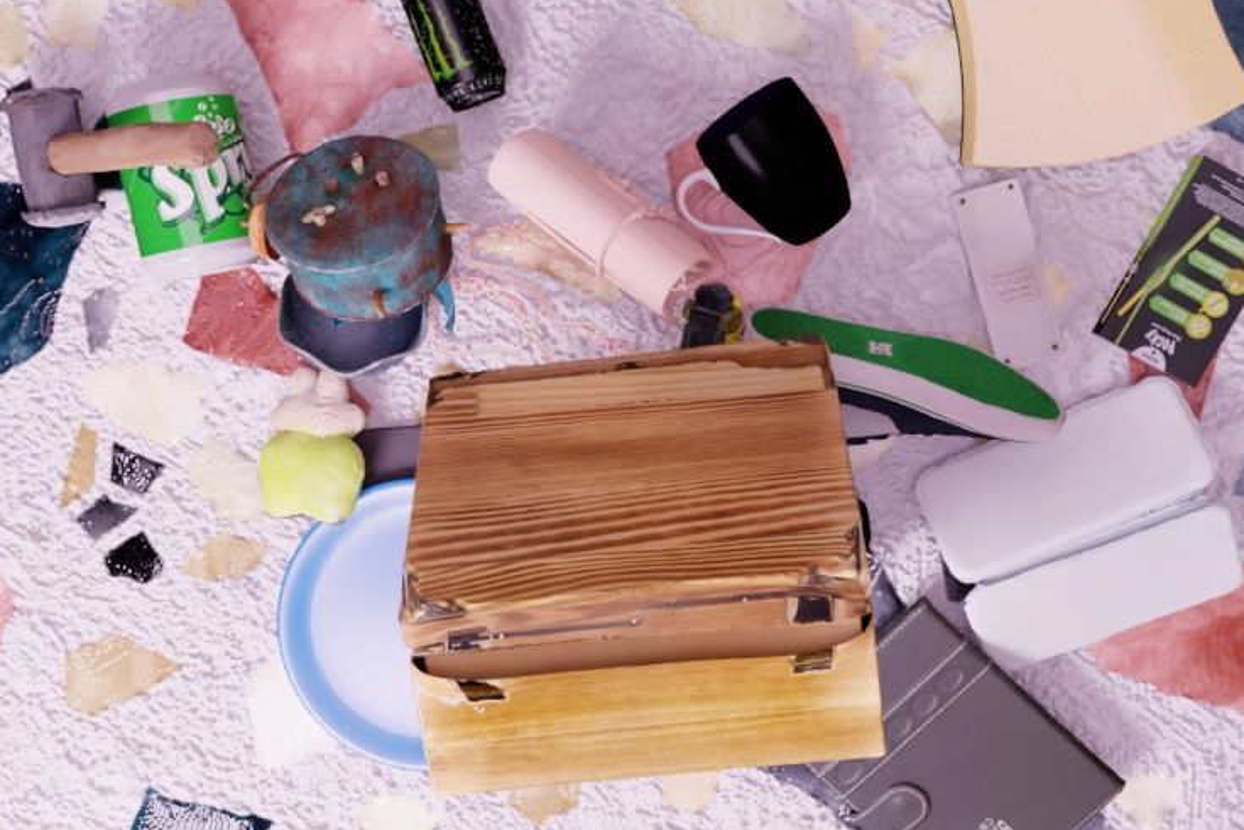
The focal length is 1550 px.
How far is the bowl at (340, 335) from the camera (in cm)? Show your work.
Edge pixels: (277, 314), (419, 343)
True size parallel to the image plane ≈ 10.5 cm
Size in pixels = √((419 - 277)² + (343 - 314)²) = 145 px
Distance = focal length · true size / size in pixels = 1550 · 10.5 / 145 = 112.2 cm
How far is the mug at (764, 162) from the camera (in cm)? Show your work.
Edge pixels: (734, 105), (826, 233)
True size parallel to the image plane ≈ 11.1 cm
Size in pixels = √((826 - 734)² + (233 - 105)²) = 158 px
Distance = focal length · true size / size in pixels = 1550 · 11.1 / 158 = 108.9 cm
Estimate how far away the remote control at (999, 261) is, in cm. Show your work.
Edge pixels: (985, 184), (1031, 365)
True size parallel to the image plane ≈ 13.7 cm
Size in pixels = √((1031 - 985)² + (365 - 184)²) = 187 px
Distance = focal length · true size / size in pixels = 1550 · 13.7 / 187 = 113.6 cm
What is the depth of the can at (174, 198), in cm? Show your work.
Edge pixels: (163, 77), (207, 274)
True size parallel to the image plane ≈ 14.4 cm
Size in pixels = √((207 - 163)² + (274 - 77)²) = 202 px
Distance = focal length · true size / size in pixels = 1550 · 14.4 / 202 = 110.5 cm
